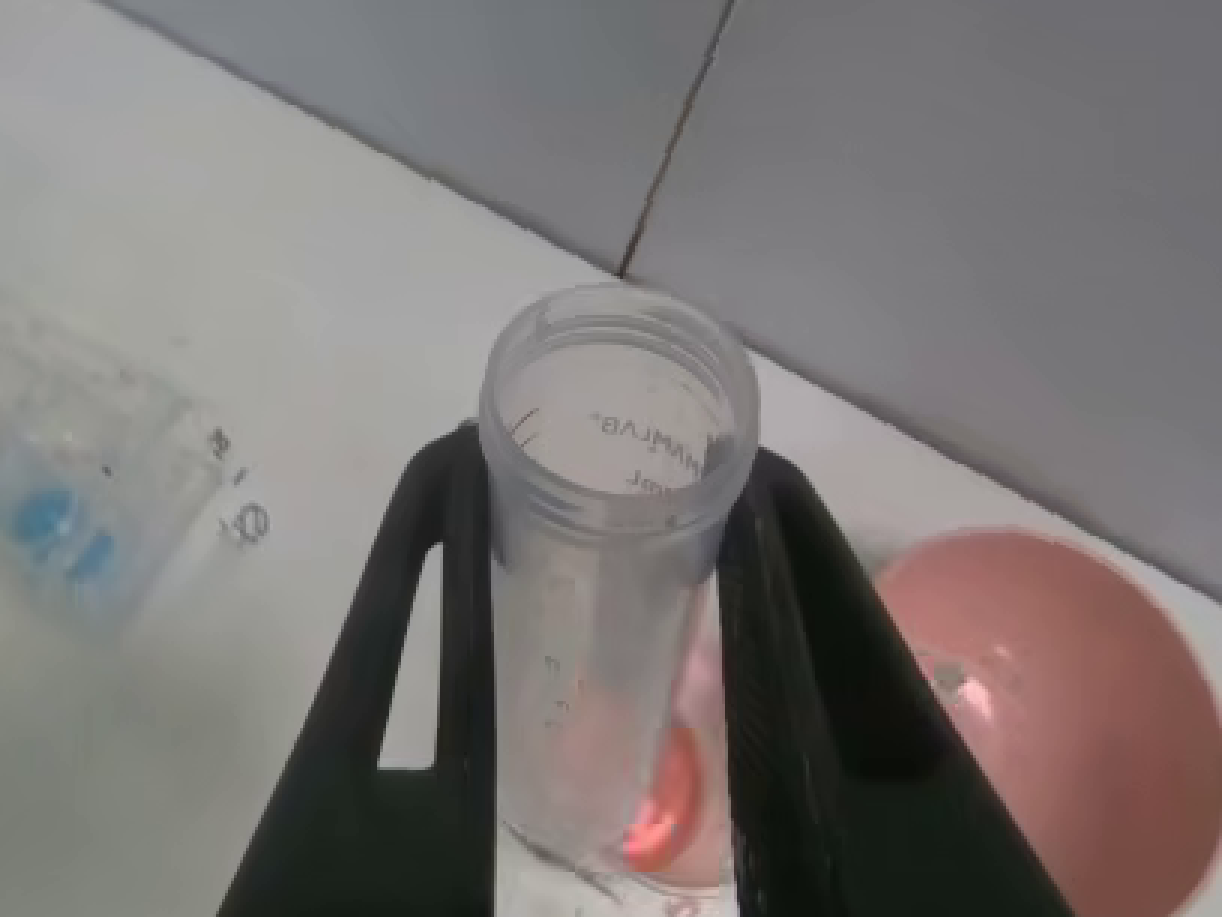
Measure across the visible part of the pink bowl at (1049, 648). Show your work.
True size ≈ 14.2 cm
Opposite edges: (973, 532), (1198, 886)
Size in pixels = √((1198 - 973)² + (886 - 532)²) = 419 px
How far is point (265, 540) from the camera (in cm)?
40.3
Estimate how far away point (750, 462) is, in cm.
11.1
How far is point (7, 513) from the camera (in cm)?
38.9
